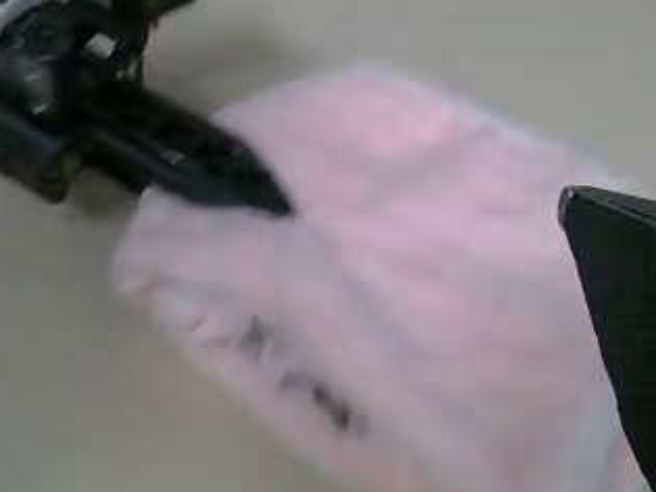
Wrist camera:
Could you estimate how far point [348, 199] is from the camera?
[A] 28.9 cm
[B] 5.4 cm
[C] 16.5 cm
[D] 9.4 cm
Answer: A
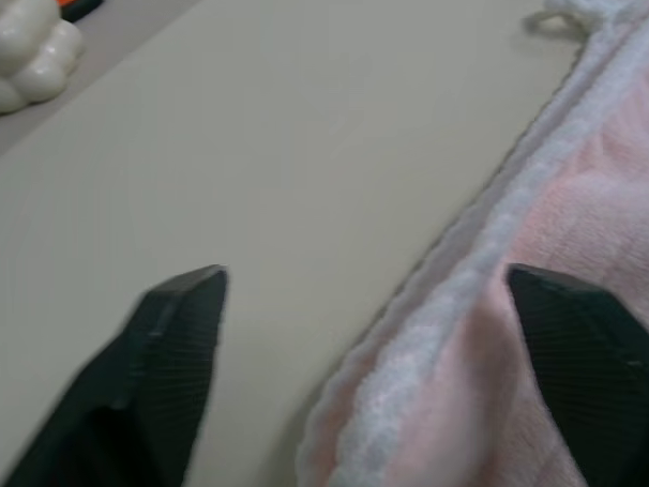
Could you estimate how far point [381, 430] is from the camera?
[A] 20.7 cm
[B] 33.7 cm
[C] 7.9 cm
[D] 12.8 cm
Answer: C
